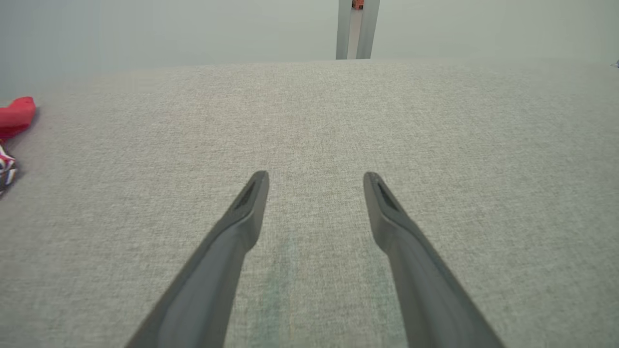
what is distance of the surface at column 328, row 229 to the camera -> Approx. 138 millimeters.
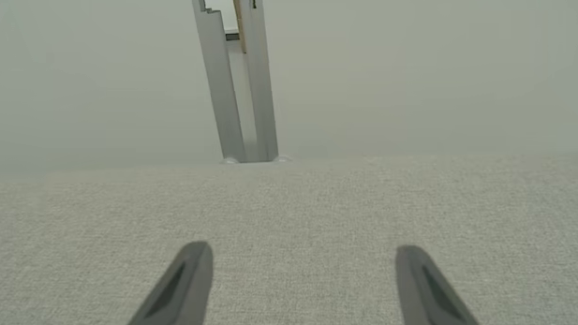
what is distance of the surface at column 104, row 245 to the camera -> Approx. 324 millimeters.
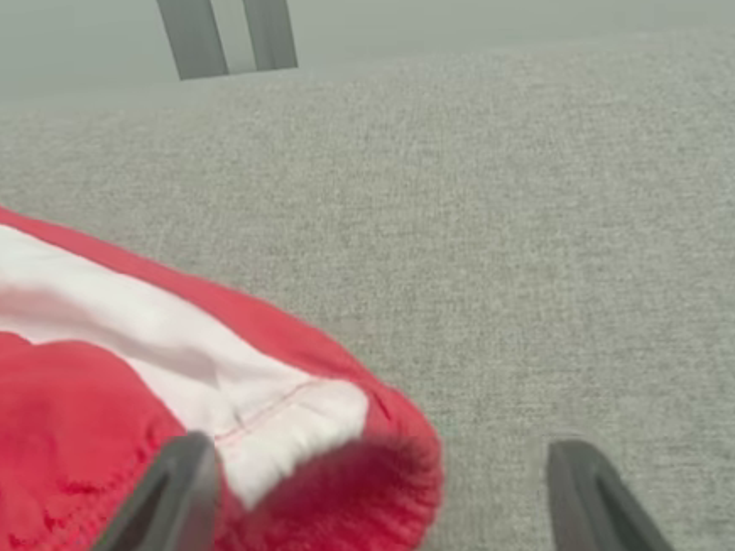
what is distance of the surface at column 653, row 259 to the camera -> Approx. 208 millimeters.
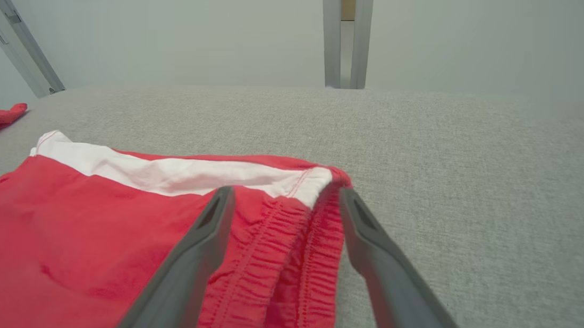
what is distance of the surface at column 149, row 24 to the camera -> Approx. 669 millimeters.
